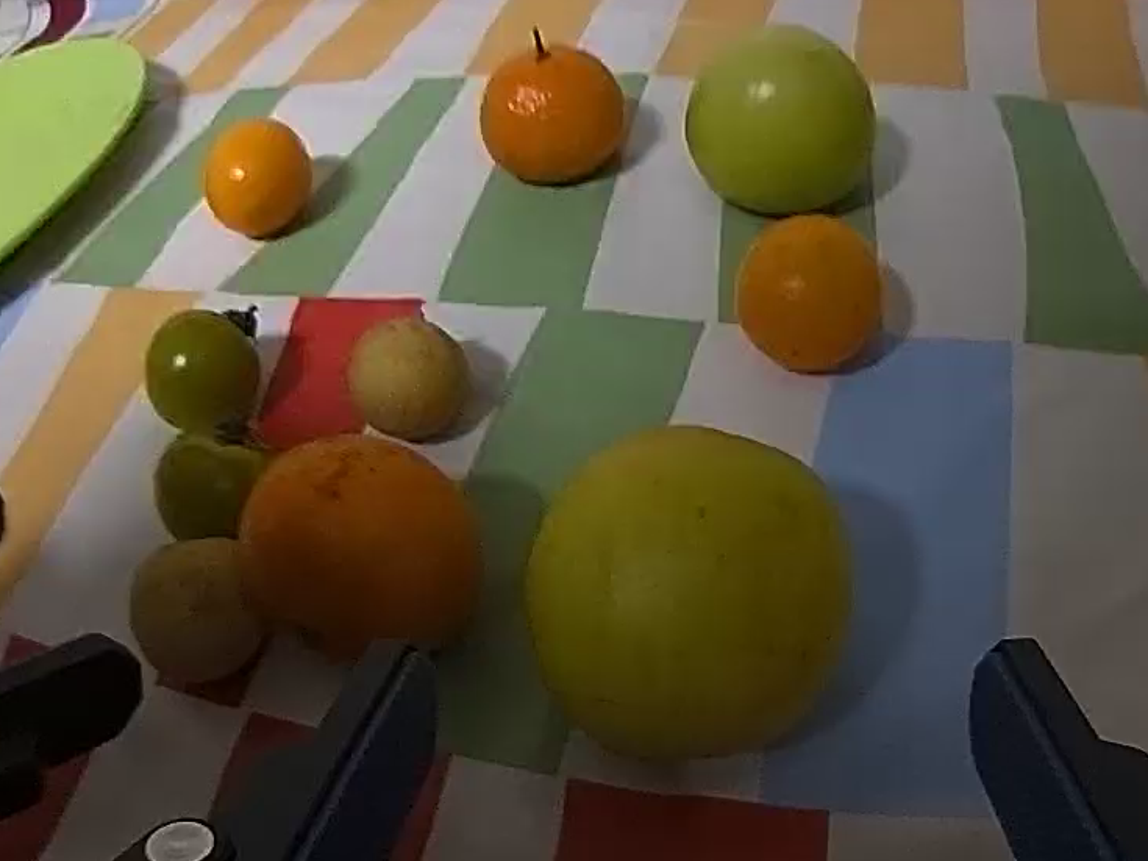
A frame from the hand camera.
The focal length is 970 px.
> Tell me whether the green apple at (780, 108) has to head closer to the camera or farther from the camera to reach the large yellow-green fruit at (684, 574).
closer
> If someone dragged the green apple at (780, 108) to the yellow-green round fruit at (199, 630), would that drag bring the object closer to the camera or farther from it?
closer
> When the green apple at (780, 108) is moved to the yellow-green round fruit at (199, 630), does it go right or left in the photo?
left
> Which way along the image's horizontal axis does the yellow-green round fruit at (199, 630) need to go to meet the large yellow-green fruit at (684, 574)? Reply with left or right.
right
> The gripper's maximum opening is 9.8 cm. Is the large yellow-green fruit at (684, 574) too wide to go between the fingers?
no
